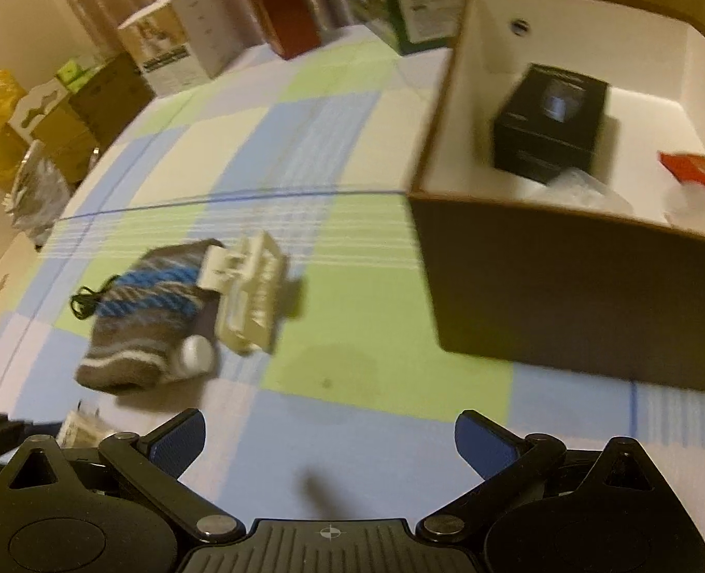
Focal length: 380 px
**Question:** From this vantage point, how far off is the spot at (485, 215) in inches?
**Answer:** About 4.7 in.

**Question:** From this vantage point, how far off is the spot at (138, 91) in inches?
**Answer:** About 47.0 in.

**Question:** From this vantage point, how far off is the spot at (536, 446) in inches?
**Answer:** About 3.2 in.

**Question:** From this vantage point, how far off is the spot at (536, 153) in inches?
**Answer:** About 9.7 in.

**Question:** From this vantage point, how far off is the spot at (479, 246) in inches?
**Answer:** About 5.2 in.

